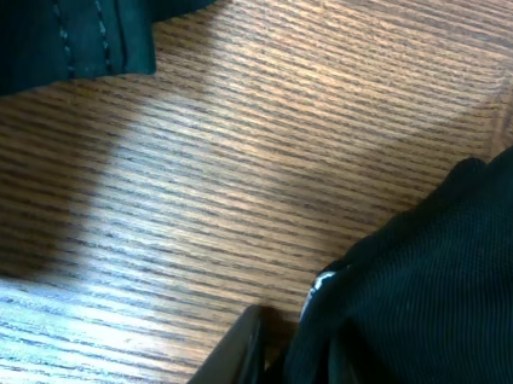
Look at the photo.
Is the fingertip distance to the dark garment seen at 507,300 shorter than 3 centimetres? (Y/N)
N
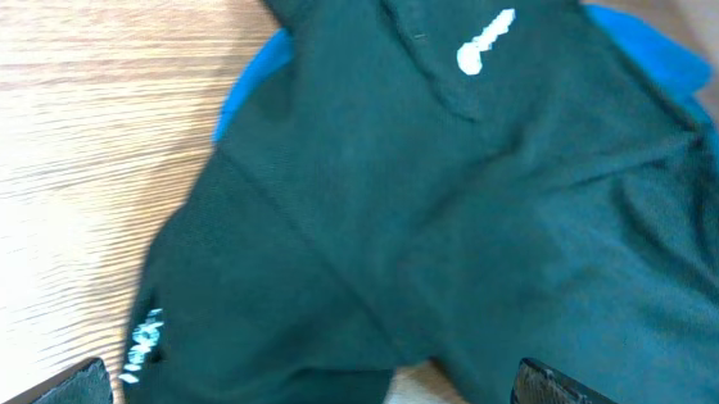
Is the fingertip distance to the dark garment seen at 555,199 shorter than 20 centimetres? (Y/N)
N
